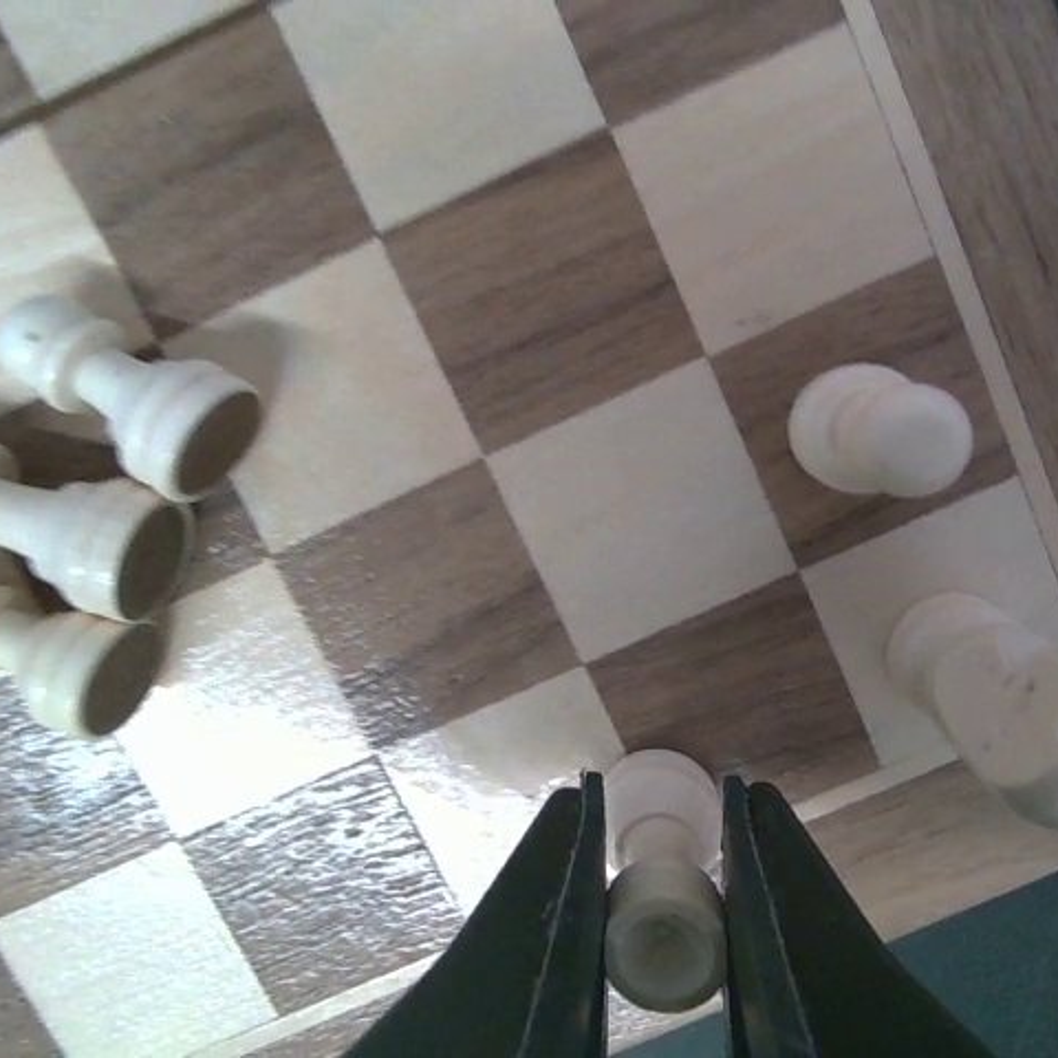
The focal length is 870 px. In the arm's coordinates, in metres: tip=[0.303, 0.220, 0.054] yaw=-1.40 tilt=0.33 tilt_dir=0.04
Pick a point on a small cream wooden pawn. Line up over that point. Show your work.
Small cream wooden pawn: pixel (84, 671)
Where the gripper would land: (661, 831)
Offset right in the image ≈ -0.066 m
Offset up in the image ≈ 0.017 m
Image right, in the arm's axes = (cos(yaw), sin(yaw)) = (cos(-1.40), sin(-1.40)) = (0.170, -0.985)
Image up, in the arm's axes = (-sin(yaw), cos(yaw)) = (0.985, 0.170)
Move = offset right × image right + offset up × image up = -0.066 × (0.170, -0.985) + 0.017 × (0.985, 0.170) = (0.006, 0.068) m
New position = tip + move = (0.303, 0.220) + (0.006, 0.068) = (0.309, 0.288) m
Distance to move = √(0.006² + 0.068²) = 0.068 m
Lined up before moving (within 0.02 m)? 0.068 ≥ 0.02, so no
